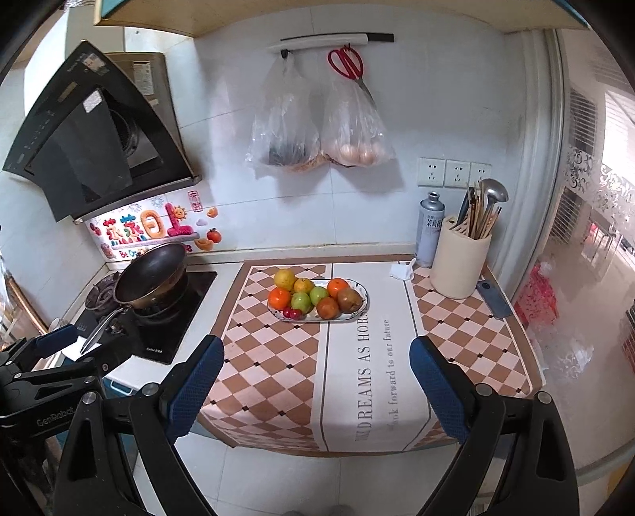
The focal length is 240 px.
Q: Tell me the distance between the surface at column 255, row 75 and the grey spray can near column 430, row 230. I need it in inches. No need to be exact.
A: Measured point to point, the surface at column 255, row 75 and the grey spray can near column 430, row 230 are 26 inches apart.
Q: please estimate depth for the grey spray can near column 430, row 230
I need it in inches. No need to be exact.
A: Seen from the camera, the grey spray can near column 430, row 230 lies at a depth of 26 inches.
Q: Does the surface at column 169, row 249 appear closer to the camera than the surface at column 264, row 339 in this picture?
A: No
